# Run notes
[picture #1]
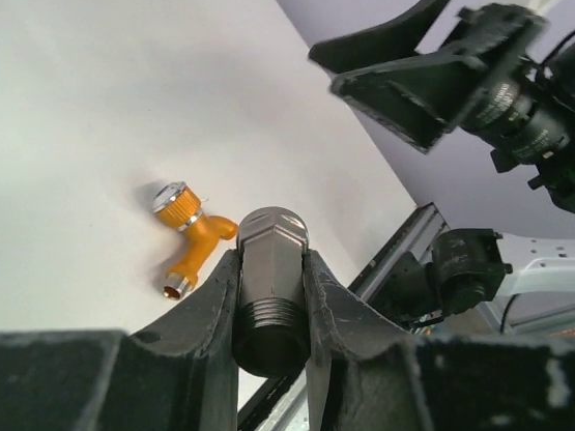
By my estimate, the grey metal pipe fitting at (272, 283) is 11.2 centimeters from the camera.
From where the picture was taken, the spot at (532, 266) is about 45.5 centimeters away.
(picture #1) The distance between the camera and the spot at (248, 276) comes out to 11.9 centimeters.
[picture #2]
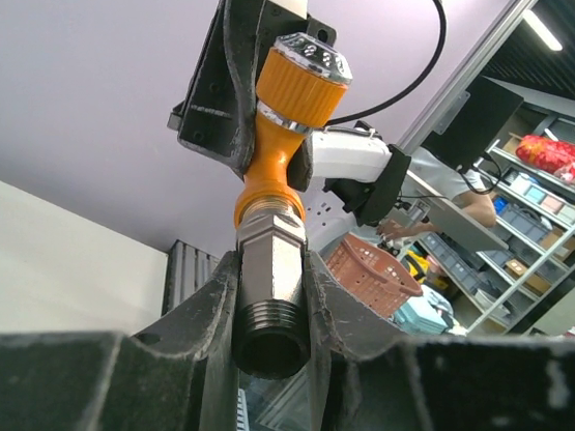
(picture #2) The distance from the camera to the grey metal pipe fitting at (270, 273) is 11.9 centimeters.
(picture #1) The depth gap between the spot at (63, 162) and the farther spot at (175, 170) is 7.8 centimeters.
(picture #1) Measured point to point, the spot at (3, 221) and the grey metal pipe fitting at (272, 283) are 26.1 centimeters apart.
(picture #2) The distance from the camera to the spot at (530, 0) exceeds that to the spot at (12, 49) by 10.2 centimeters.
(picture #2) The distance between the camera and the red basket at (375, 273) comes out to 95.3 centimeters.
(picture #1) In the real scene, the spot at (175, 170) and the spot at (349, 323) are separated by 35.7 centimeters, point to point.
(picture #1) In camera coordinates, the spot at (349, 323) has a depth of 8.3 centimeters.
